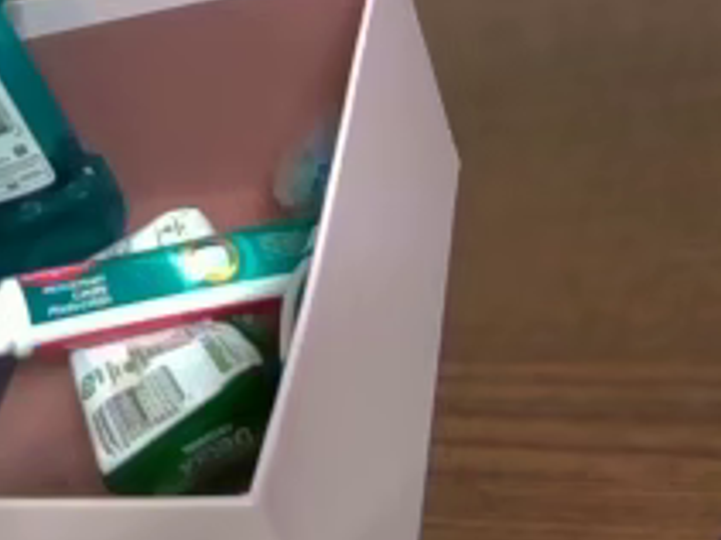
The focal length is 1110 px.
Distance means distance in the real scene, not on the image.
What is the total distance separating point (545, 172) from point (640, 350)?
0.076 meters

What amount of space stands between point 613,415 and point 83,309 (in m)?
0.134

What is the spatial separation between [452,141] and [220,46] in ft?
0.260

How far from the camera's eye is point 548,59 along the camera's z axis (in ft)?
1.323

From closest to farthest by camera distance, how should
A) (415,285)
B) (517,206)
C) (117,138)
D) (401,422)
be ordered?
1. (401,422)
2. (415,285)
3. (517,206)
4. (117,138)

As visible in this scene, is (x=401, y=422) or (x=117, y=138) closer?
(x=401, y=422)

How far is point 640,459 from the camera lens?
283mm

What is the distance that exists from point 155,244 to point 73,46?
7.5cm

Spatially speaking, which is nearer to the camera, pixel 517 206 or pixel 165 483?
pixel 165 483

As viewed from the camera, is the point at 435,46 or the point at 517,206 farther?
the point at 435,46

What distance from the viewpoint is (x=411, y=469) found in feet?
0.917

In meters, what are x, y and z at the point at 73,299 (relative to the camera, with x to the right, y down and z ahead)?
(-0.075, 0.008, 0.287)

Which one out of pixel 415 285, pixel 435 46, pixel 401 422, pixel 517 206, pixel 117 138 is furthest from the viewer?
pixel 435 46

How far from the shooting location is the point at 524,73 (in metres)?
0.400

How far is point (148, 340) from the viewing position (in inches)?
11.91

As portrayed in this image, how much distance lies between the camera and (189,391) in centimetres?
28.5

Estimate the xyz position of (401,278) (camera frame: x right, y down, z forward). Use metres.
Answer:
(0.009, 0.002, 0.284)

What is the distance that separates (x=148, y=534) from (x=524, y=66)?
0.844 feet

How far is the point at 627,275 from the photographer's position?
0.325 m

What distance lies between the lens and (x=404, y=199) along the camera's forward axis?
0.295m

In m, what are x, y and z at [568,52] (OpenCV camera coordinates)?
(0.068, -0.074, 0.401)

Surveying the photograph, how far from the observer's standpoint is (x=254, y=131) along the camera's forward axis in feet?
1.213

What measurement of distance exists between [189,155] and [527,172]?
0.110 metres
